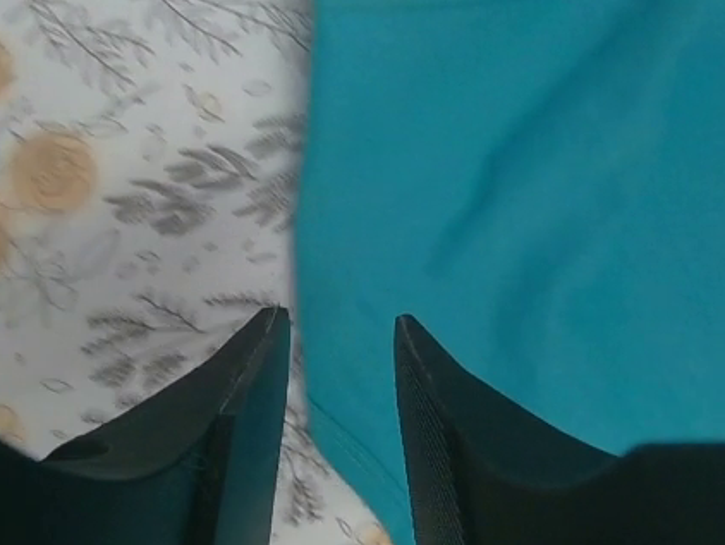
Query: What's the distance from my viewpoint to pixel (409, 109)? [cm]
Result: The depth is 22.2 centimetres.
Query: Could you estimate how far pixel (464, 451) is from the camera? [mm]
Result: It's 75 millimetres away.
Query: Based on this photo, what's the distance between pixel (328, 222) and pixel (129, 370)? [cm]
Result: 8.5 centimetres or so.
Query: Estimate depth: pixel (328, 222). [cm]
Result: I'd estimate 22.7 centimetres.
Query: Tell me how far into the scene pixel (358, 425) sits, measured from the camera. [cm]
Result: The camera is 23.8 centimetres from pixel (358, 425).
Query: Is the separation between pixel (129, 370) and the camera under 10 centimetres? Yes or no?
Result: no
